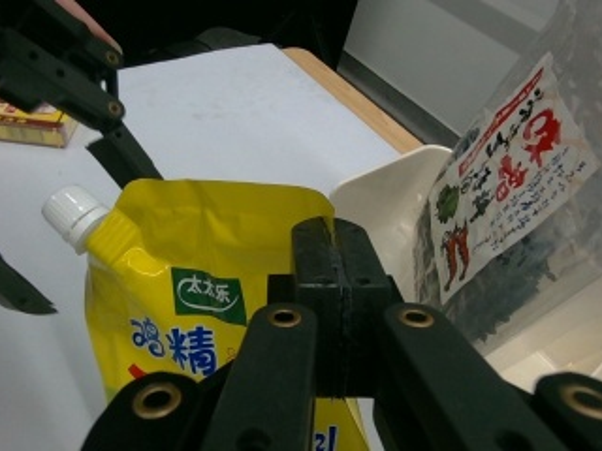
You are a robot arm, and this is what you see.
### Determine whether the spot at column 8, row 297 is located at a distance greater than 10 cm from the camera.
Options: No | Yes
Yes

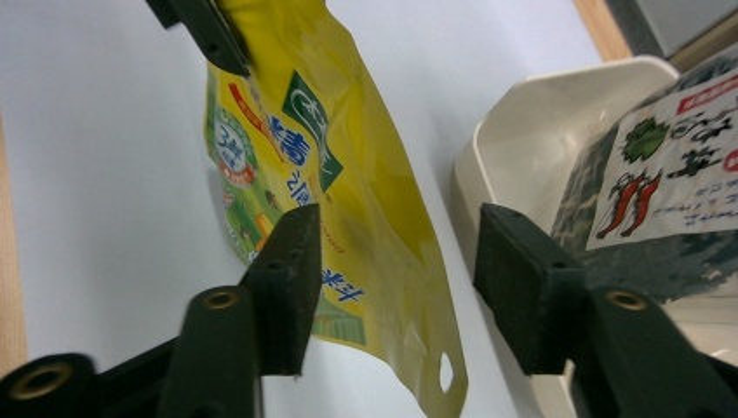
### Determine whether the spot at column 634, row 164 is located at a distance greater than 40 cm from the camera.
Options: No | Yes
No

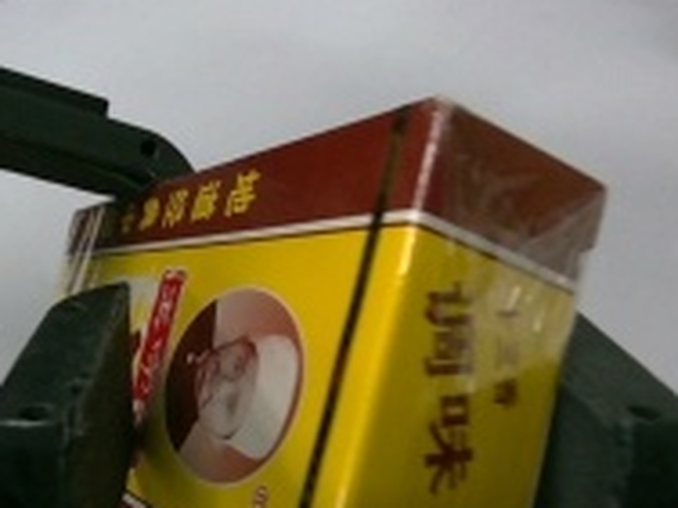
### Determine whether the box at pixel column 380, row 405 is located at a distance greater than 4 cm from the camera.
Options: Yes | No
Yes

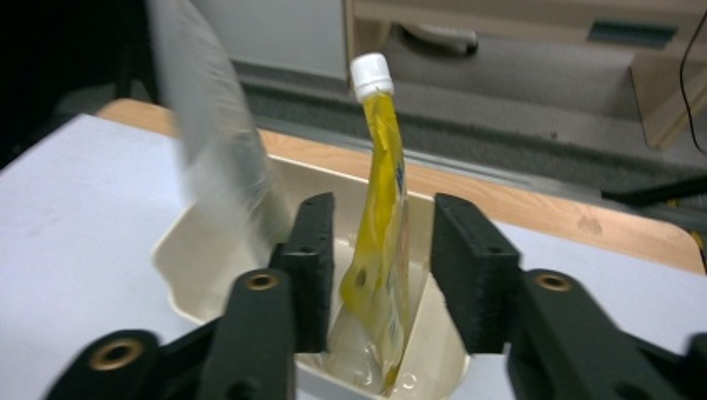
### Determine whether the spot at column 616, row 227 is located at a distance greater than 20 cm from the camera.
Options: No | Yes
Yes

